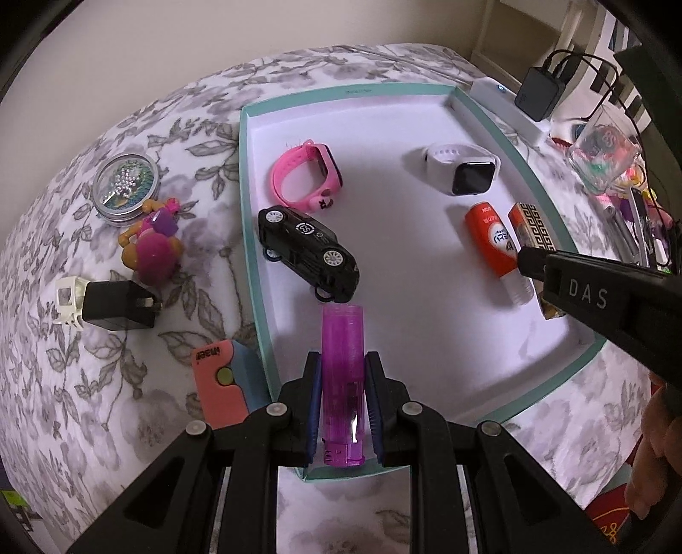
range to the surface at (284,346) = 152 mm
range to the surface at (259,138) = 210 mm
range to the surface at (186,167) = 208 mm
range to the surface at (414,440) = 69 mm
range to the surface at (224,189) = 195 mm
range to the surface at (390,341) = 152 mm
